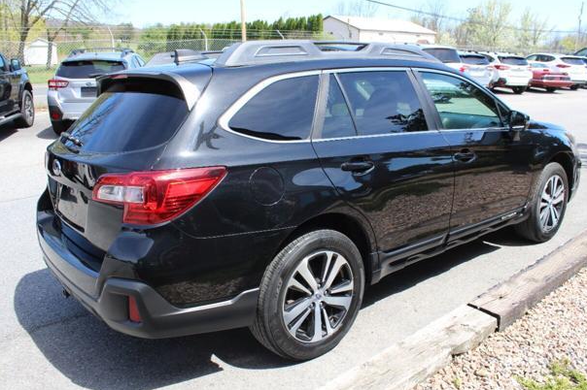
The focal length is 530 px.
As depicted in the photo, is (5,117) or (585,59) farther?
(585,59)

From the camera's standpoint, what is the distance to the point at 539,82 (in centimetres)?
2573

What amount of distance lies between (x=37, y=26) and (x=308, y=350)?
44.8 meters

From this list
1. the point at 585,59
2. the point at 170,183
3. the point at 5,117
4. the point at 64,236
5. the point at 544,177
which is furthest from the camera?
the point at 585,59

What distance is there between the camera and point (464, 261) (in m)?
4.77

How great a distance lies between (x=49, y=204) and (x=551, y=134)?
14.5ft

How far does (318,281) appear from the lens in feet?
10.3

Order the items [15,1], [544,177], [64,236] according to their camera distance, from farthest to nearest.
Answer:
[15,1] > [544,177] > [64,236]

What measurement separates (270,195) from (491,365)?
5.31 ft

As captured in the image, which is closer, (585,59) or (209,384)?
(209,384)

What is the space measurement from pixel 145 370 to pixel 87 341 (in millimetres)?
548

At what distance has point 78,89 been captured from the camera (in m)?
10.2

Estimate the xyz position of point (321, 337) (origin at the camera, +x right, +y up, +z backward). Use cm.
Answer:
(17, -86, -320)

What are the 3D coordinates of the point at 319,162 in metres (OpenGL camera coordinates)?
(0.15, 0.19, -3.09)

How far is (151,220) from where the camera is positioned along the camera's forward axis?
261 centimetres

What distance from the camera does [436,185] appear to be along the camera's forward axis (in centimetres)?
384

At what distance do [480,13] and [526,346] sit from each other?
86.0 meters

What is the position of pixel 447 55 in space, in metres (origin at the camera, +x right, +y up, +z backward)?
(5.64, 5.11, -19.38)

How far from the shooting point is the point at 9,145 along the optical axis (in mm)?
9873

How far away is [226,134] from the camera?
2.82 m

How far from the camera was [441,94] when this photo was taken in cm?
415

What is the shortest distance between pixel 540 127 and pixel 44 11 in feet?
142
